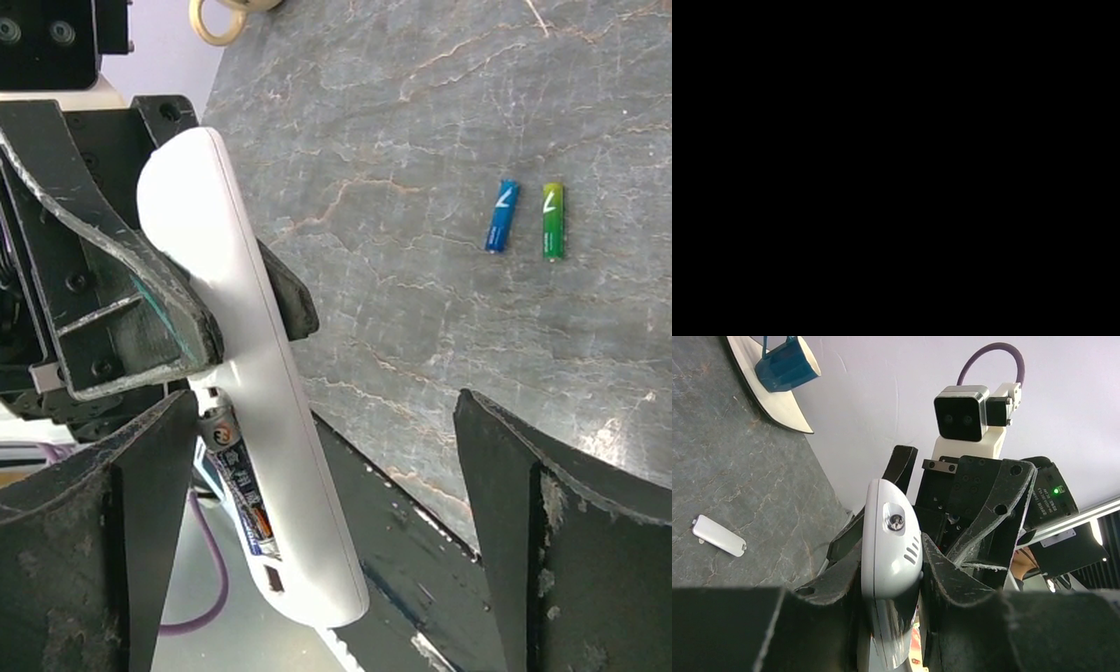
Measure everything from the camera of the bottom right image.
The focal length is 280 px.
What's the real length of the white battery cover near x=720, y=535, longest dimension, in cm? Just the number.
7
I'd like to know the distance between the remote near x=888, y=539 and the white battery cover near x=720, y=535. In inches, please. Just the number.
12
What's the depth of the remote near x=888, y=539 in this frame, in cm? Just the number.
8
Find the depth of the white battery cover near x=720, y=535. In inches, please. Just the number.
12
